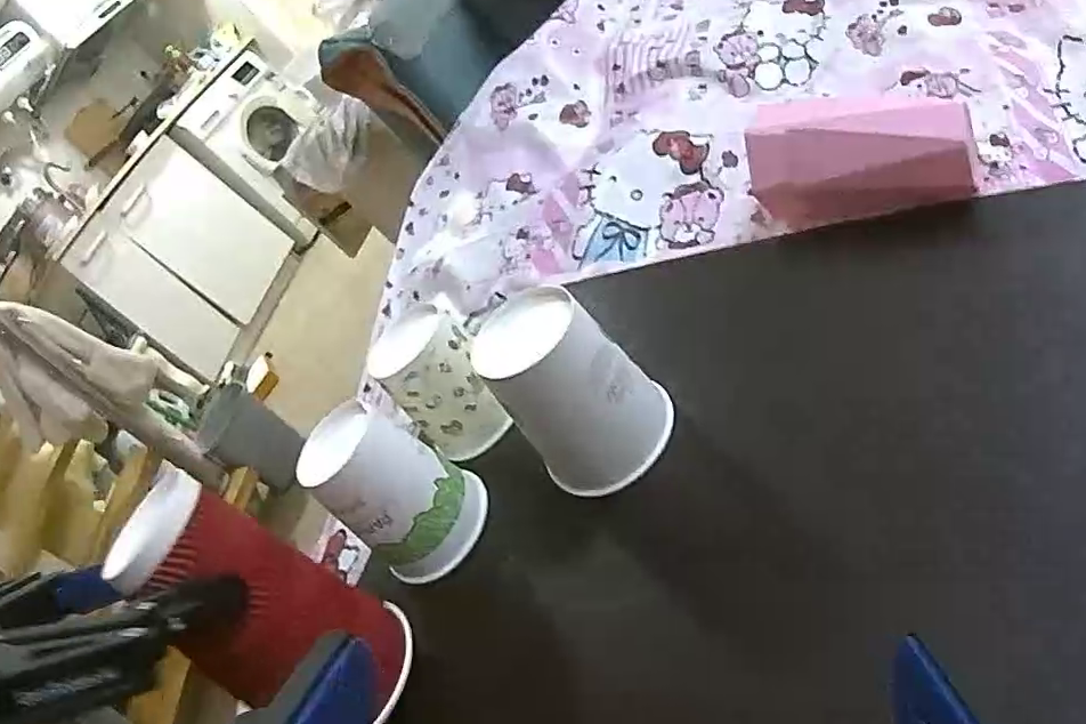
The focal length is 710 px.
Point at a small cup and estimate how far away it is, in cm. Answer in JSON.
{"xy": [592, 415], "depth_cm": 30.3}
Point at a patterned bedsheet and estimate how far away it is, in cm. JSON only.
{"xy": [1080, 18], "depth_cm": 33.3}
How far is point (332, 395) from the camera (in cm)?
174.2
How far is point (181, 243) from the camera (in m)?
2.185
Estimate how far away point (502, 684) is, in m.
0.297
